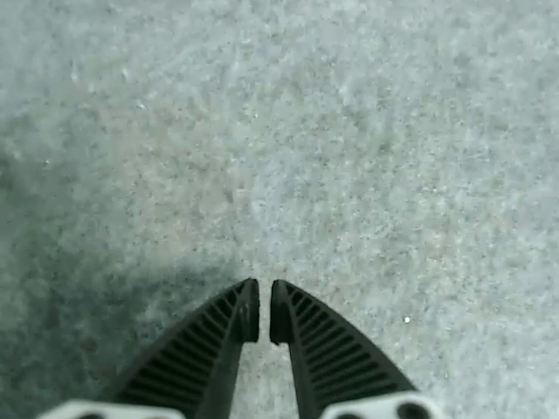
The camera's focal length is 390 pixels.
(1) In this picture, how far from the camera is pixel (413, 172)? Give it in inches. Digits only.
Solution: 6.5
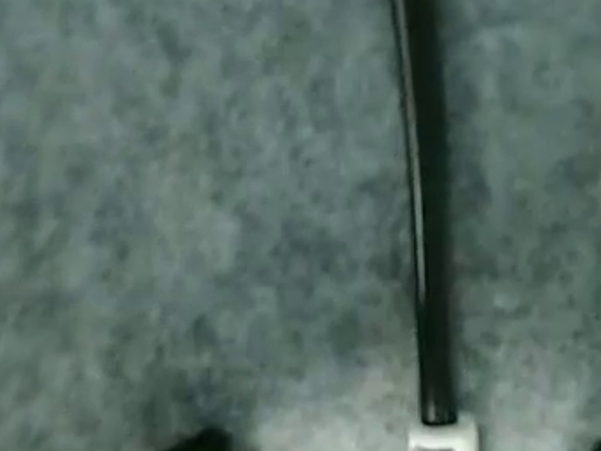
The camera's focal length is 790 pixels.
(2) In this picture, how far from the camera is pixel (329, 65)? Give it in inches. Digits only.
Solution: 3.9
